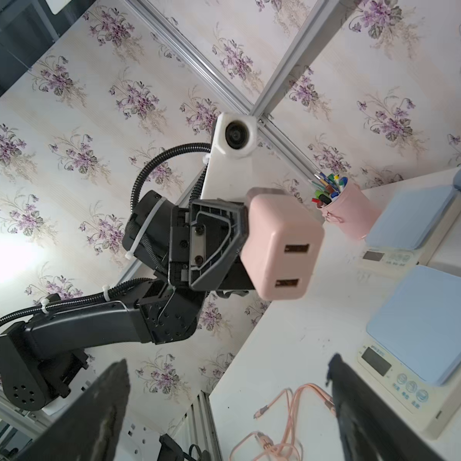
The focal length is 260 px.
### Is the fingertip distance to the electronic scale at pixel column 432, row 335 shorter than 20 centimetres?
No

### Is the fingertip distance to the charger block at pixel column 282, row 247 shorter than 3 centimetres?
No

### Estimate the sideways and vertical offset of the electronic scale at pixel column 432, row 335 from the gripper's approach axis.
Right by 24.7 centimetres, down by 15.7 centimetres

